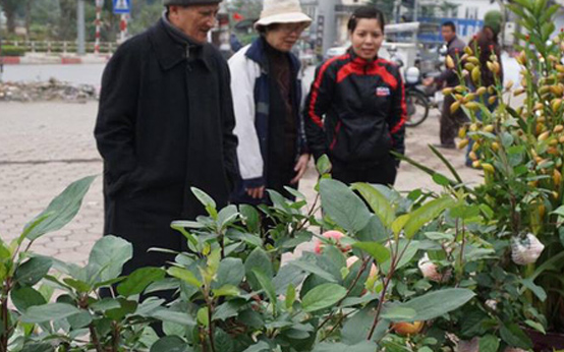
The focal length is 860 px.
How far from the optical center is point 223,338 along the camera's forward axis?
1.05 meters

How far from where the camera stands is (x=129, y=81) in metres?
3.16

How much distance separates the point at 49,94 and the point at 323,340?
1740 centimetres

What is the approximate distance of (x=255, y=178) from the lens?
3878mm

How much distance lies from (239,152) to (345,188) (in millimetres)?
2721

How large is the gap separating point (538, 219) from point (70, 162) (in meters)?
7.58

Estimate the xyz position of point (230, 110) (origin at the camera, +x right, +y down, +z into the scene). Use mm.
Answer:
(-205, -262, 3465)

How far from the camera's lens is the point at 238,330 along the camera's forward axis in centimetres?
109

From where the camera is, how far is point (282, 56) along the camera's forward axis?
13.4 ft

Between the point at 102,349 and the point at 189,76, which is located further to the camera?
the point at 189,76

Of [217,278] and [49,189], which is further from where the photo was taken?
[49,189]

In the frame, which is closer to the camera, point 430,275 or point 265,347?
point 265,347

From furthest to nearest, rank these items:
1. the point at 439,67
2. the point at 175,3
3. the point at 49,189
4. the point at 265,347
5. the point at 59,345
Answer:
the point at 439,67
the point at 49,189
the point at 175,3
the point at 59,345
the point at 265,347

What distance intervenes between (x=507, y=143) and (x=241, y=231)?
2.60 feet

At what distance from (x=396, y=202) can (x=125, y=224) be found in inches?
73.8

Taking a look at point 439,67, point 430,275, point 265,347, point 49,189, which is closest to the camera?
point 265,347

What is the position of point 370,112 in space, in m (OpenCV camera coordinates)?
(0.45, -0.32, 4.39)

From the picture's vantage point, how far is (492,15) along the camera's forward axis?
8.64 m

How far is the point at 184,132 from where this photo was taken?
3.22m

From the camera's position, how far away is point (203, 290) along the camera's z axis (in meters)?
0.99

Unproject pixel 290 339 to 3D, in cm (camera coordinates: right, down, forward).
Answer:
(1, 20, 105)

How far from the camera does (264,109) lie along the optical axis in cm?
395

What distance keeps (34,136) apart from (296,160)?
8.08 metres
